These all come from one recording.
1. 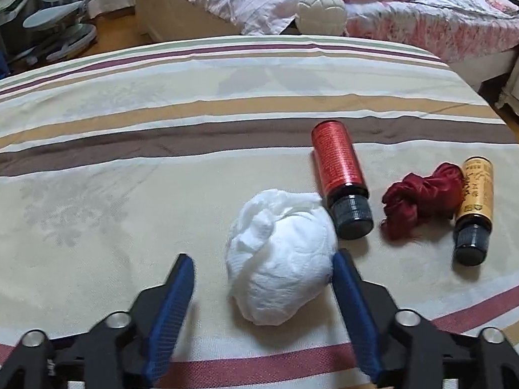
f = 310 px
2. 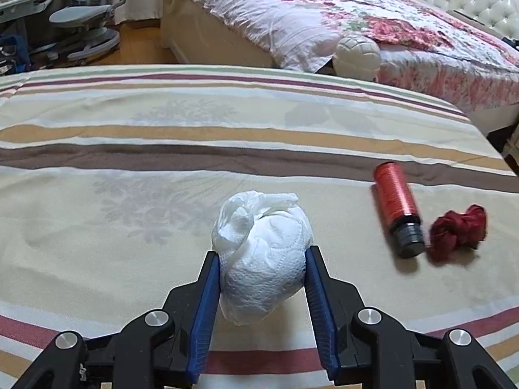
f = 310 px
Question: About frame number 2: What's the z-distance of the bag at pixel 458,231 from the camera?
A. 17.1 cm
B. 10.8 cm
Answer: A. 17.1 cm

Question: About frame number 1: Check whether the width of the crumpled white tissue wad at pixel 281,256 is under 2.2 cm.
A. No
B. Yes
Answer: A. No

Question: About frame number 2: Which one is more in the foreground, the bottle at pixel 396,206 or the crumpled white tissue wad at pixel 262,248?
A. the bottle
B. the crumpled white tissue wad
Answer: B. the crumpled white tissue wad

